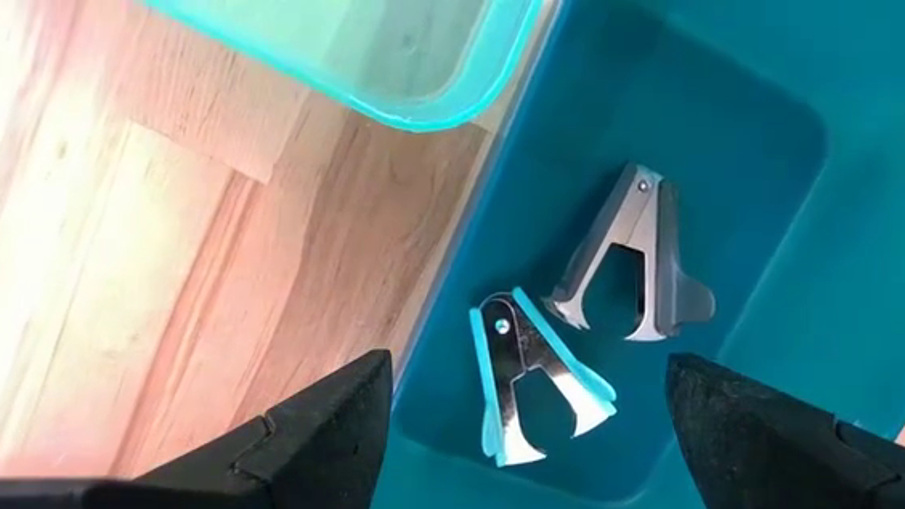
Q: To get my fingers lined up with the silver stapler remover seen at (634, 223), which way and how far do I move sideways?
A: Right 1.5 inches.
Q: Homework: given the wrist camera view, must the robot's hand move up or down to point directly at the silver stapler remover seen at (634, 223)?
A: Up.
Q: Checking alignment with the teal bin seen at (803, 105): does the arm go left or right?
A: Right.
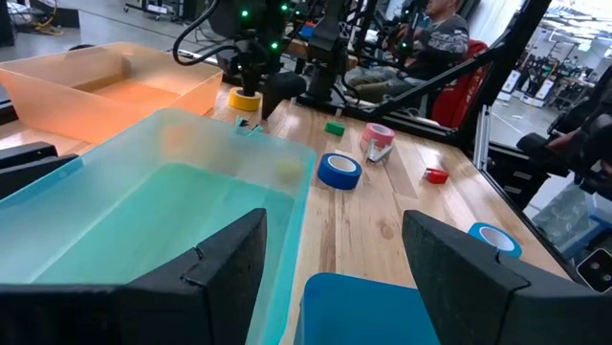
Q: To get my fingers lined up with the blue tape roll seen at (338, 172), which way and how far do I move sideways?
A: Right 1.2 inches.
